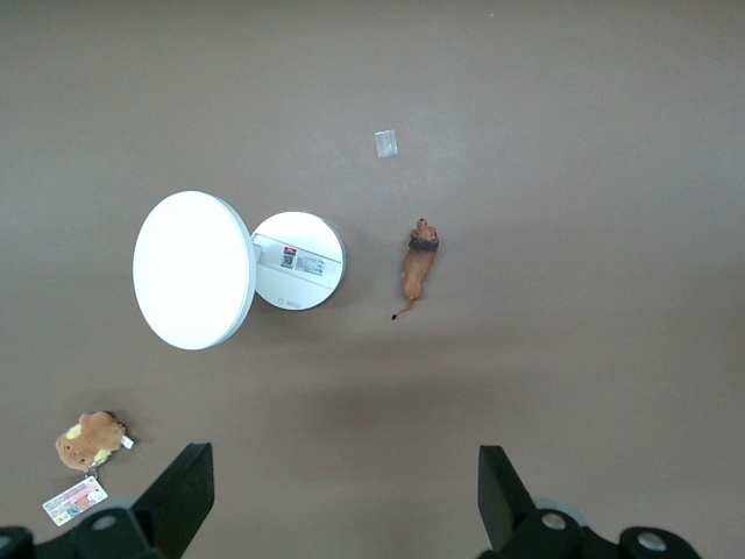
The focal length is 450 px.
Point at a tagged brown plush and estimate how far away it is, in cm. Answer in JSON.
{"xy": [90, 438], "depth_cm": 56.6}
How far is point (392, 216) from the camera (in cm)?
55.7
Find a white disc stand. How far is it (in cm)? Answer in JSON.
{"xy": [298, 257], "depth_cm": 53.7}
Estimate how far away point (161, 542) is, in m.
0.11
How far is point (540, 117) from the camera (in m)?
0.54
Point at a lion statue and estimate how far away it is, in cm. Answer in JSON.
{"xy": [417, 266], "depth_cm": 52.5}
